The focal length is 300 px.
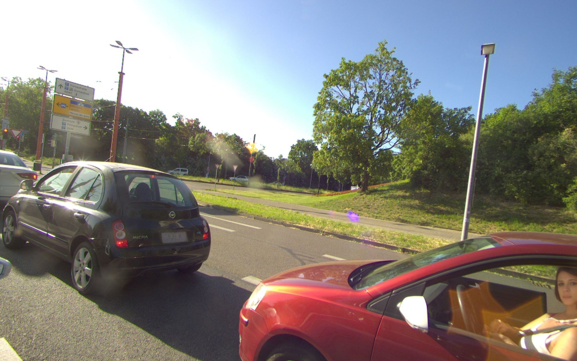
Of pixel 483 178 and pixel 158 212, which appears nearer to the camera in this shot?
pixel 158 212

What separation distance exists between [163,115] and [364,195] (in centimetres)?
6466

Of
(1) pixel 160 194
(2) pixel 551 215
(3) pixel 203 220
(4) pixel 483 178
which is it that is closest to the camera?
(1) pixel 160 194

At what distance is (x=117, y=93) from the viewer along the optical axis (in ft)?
95.8

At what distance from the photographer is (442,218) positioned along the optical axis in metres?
16.6

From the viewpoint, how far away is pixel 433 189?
20385 millimetres

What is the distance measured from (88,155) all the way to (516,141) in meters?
73.1

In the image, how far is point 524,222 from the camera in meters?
14.9

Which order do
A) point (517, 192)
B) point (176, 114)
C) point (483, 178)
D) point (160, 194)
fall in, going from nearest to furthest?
point (160, 194), point (517, 192), point (483, 178), point (176, 114)

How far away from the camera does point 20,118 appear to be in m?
65.2

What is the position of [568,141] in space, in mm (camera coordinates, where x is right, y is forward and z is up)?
(15413, 16406, 2516)

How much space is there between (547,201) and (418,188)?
7.34 m

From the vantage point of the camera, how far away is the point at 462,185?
1907cm

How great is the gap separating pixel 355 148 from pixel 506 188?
9695mm

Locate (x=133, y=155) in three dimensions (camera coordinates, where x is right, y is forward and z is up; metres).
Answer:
(-36.51, 69.31, 7.49)

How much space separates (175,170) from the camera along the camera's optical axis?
6234 cm

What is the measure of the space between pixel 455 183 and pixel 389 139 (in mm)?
7132

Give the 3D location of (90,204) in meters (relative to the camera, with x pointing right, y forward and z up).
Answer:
(-2.42, 3.60, -0.19)

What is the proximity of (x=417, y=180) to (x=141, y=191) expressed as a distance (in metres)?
21.5

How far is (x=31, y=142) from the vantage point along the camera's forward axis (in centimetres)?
7306

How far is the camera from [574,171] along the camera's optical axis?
16.0 meters

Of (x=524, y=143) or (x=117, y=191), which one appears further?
(x=524, y=143)

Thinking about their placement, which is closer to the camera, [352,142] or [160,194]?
[160,194]
